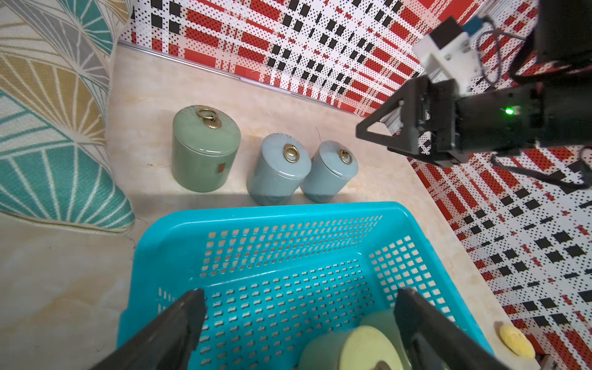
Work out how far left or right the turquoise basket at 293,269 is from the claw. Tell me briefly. 8 mm left or so.
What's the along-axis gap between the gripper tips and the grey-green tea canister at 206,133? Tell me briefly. Something like 189 mm.
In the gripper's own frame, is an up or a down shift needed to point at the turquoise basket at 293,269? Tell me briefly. It's down in the gripper's frame.
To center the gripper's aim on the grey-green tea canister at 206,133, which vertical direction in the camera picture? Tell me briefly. Shift up.
